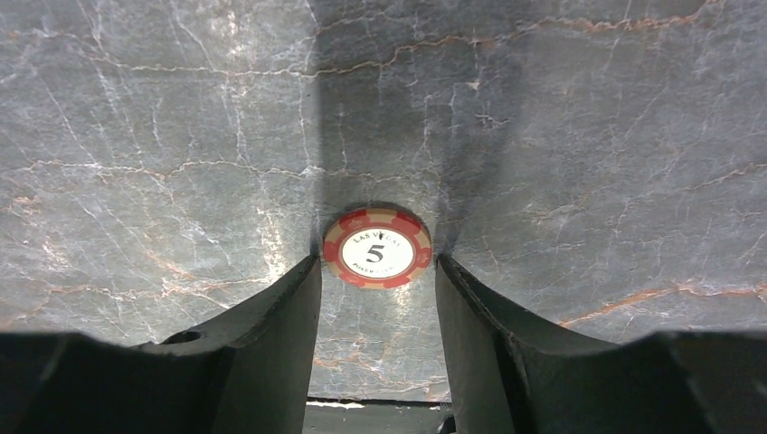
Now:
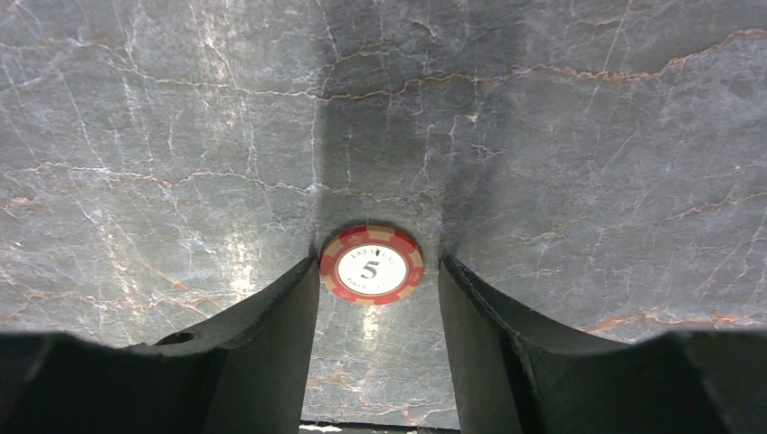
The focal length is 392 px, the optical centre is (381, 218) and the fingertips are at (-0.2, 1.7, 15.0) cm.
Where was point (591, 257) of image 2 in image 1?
[615, 229]
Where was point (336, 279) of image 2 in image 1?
[341, 265]
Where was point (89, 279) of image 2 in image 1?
[101, 273]
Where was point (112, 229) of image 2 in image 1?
[114, 223]
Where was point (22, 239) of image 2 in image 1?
[31, 237]
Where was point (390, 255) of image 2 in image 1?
[394, 238]
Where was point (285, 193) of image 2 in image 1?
[280, 178]
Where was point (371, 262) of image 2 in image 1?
[375, 246]
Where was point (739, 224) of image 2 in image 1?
out of view
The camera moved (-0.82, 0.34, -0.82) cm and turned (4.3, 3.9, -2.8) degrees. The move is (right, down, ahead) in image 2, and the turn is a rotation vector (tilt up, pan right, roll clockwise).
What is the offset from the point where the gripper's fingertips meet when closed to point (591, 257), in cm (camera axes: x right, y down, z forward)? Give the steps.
Same point in image 1: (615, 229)
Lens distortion: small
With the camera's turn undone = (615, 229) rotated by (-4.3, -3.9, 2.8) degrees = (580, 268)
Parallax in x = 580 − 591 = -11 px
Pixels from centre = 580 − 381 = 199 px
Depth = (focal length × move right − pixels from centre × move ahead) ÷ parallax = (392 × (-0.82) − 199 × (-0.82)) ÷ (-11) = (-321.44 − (-163.18)) ÷ (-11) = -158.26 ÷ (-11) = 14.4 cm
Right of the camera = (x − centre x) × depth ÷ focal length = (591 − 381) × 14.4 ÷ 392 = 7.7 cm
Down from the camera = (y − centre y) × depth ÷ focal length = (257 − 218) × 14.4 ÷ 392 = 1.4 cm
From the fingertips = (right, down, depth) − fingertips = (7.7, 1.4, 14.4) − (-0.2, 1.7, 15.0) = (7.9, -0.3, -0.6) cm
Is that point where the fingertips would close? no
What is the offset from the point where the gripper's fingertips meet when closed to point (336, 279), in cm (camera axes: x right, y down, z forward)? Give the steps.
Same point in image 1: (341, 265)
Lens distortion: small
With the camera's turn undone = (341, 265) rotated by (-4.3, -3.9, 2.8) degrees = (310, 293)
Parallax in x = 310 − 336 = -26 px
Pixels from centre = 310 − 381 = -71 px
Depth = (focal length × move right − pixels from centre × move ahead) ÷ parallax = (392 × (-0.82) − (-71) × (-0.82)) ÷ (-26) = (-321.44 − 58.22) ÷ (-26) = -379.66 ÷ (-26) = 14.6 cm
Right of the camera = (x − centre x) × depth ÷ focal length = (336 − 381) × 14.6 ÷ 392 = -1.7 cm
Down from the camera = (y − centre y) × depth ÷ focal length = (279 − 218) × 14.6 ÷ 392 = 2.3 cm
From the fingertips = (right, down, depth) − fingertips = (-1.7, 2.3, 14.6) − (-0.2, 1.7, 15.0) = (-1.5, 0.6, -0.4) cm
Is that point where the fingertips would close? yes
